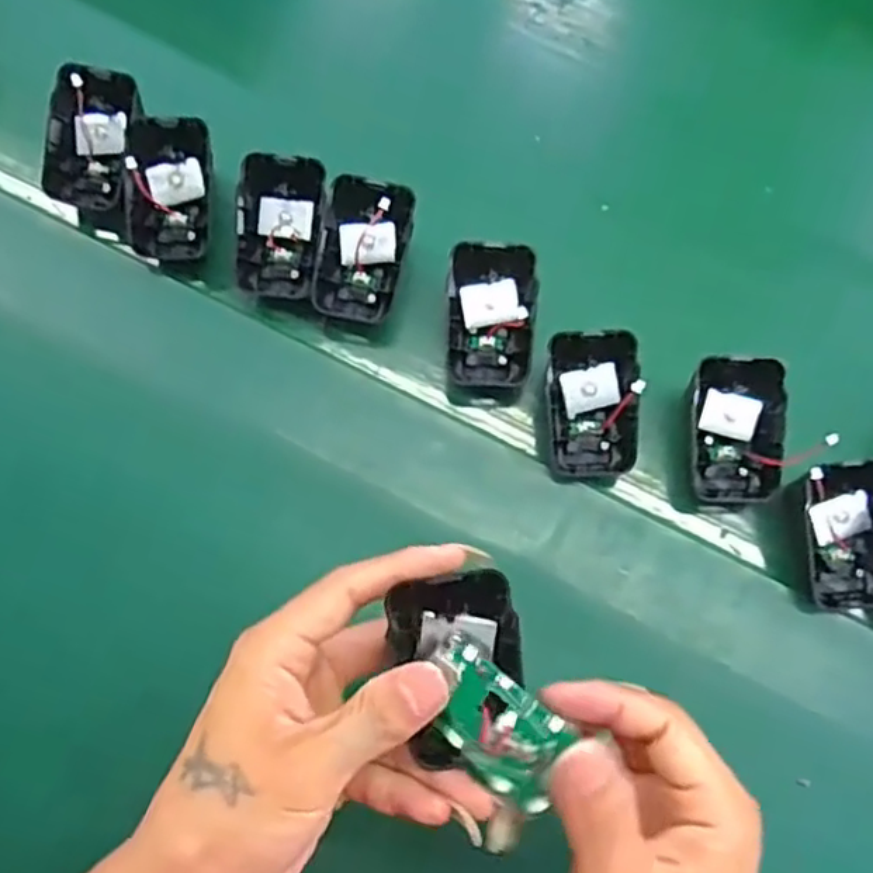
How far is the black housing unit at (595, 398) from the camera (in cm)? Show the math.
Edge pixels: (595, 332), (595, 483)
Actual span ~ 7.4 cm
Span in the image = 483 - 332 = 151 px
Focal length ~ 830 px
Depth = focal length * actual span / span in the image = 830 * 7.4 / 151 = 40.7 cm
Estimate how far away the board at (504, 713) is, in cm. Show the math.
Edge pixels: (427, 658), (554, 765)
Actual span ~ 5.7 cm
Span in the image = sqrt((554 - 427)**2 + (765 - 658)**2) = 166 px
Depth = focal length * actual span / span in the image = 830 * 5.7 / 166 = 28.5 cm
